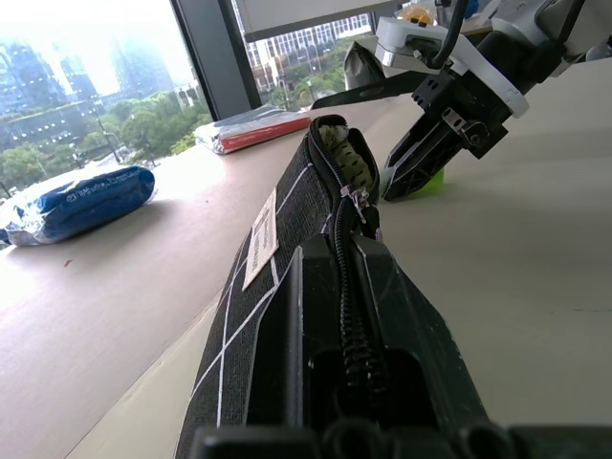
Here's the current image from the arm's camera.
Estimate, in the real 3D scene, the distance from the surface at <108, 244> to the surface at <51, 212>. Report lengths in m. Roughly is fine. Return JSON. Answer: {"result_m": 0.07}
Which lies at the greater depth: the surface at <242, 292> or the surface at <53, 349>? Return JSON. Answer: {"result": "surface at <53, 349>"}
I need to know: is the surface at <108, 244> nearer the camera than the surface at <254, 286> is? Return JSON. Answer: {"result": false}
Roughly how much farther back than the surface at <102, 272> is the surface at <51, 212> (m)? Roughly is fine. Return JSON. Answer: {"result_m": 0.06}
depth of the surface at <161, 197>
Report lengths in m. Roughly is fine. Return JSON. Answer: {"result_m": 0.49}
